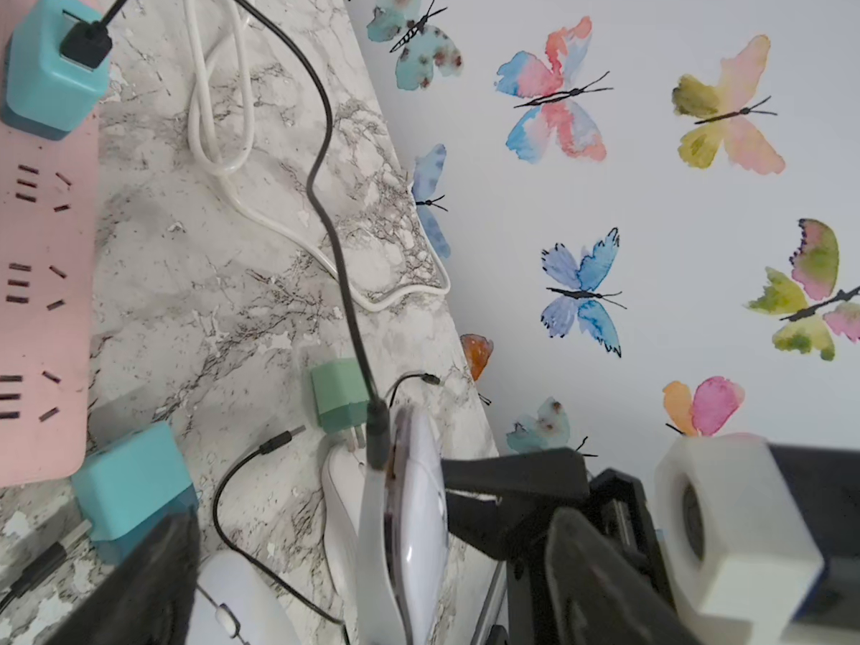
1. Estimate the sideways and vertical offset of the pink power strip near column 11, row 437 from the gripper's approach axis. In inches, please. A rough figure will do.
The sideways and vertical offset from the gripper's axis to the pink power strip near column 11, row 437 is 5 in left and 2 in down.
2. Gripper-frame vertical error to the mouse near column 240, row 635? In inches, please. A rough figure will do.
For the arm to point straight at the mouse near column 240, row 635, its up/down shift in the end effector's frame is 7 in down.
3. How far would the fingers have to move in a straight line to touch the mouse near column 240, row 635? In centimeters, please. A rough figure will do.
The gap from the gripper tips to the mouse near column 240, row 635 is around 20 cm.
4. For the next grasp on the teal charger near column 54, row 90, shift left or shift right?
Aligning the TCP with the teal charger near column 54, row 90 requires a shift to the left.
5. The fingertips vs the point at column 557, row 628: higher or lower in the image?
In the image, the fingertips appear higher than the point at column 557, row 628.
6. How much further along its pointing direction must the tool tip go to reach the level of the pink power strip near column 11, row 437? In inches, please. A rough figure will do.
To be level with the pink power strip near column 11, row 437, the gripper must still advance 3 in.
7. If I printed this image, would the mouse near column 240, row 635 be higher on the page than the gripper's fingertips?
No.
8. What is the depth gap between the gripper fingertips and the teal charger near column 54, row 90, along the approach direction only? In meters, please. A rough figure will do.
Along where the gripper points, the separation between its tips and the teal charger near column 54, row 90 is 0.14 m.
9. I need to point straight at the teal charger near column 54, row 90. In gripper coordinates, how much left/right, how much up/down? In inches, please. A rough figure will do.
The sideways and vertical offset from the gripper's axis to the teal charger near column 54, row 90 is 5 in left and 2 in up.
